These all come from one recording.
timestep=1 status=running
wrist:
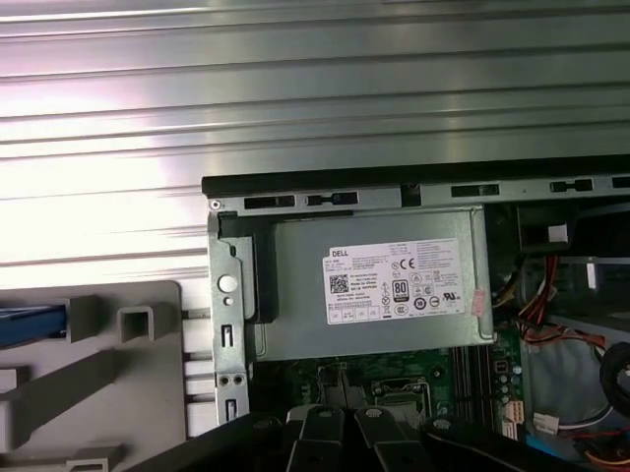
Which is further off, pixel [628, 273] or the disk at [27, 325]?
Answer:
Pixel [628, 273].
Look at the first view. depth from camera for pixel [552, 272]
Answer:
12.5 in.
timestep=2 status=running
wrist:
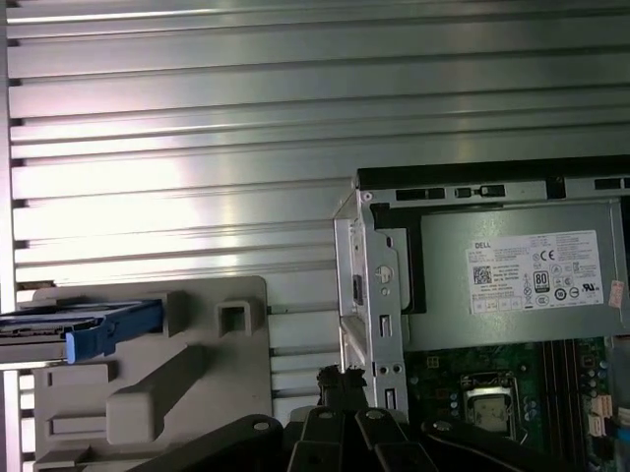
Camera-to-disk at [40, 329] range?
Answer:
8.5 in.
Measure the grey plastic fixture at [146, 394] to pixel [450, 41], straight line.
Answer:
16.0 in.
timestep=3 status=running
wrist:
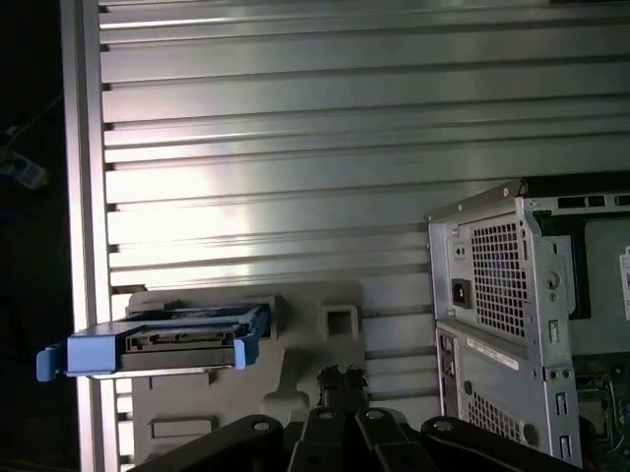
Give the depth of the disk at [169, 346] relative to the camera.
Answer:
8.5 in.
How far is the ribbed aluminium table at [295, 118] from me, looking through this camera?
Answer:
15.0 in.
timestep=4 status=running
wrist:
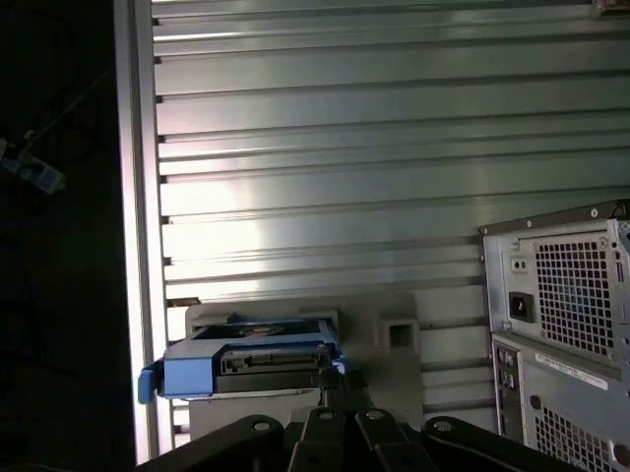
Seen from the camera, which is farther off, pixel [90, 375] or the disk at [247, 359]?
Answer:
Pixel [90, 375].
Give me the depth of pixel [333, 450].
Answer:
3.6 in.
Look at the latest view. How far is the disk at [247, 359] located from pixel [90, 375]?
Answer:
47.0 in.
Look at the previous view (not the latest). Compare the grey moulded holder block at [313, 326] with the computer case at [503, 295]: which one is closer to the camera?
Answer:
The computer case.
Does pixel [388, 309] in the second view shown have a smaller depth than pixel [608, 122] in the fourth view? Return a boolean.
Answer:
True
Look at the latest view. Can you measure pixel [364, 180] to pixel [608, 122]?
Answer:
10.1 in.
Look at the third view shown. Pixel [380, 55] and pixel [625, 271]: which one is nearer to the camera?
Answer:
Pixel [625, 271].
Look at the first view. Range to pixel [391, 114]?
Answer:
15.0 in.
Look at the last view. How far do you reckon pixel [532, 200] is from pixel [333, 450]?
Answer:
14.6 in.
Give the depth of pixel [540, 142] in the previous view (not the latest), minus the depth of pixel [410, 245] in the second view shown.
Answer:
7.1 in.
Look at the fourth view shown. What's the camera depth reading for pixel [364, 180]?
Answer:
15.0 in.
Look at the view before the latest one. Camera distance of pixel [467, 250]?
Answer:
12.6 in.
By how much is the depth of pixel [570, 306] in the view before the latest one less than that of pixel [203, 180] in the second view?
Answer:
6.7 in.
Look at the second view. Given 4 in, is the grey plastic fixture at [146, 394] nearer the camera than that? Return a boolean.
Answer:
False
